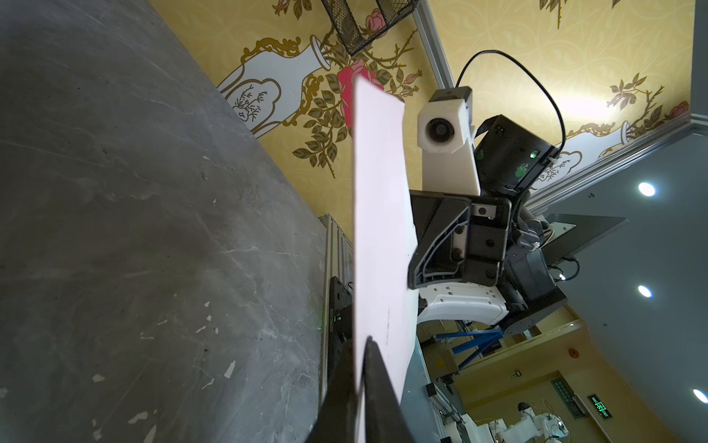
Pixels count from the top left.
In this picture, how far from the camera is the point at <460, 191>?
Looks like 214 millimetres.
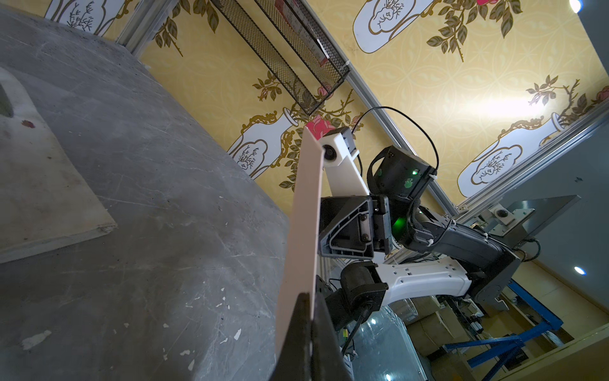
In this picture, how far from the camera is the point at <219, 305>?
Looks like 297 millimetres.
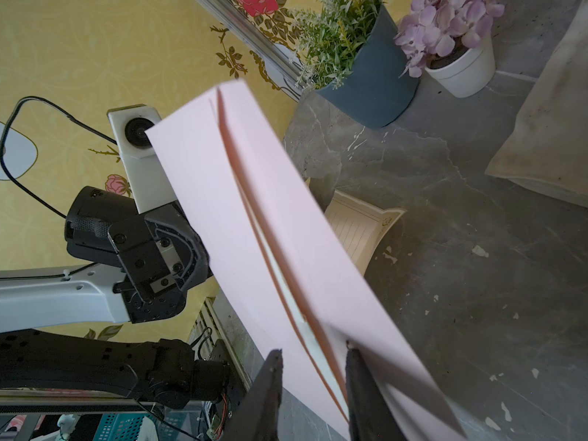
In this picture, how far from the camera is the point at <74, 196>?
Looks like 597 millimetres.
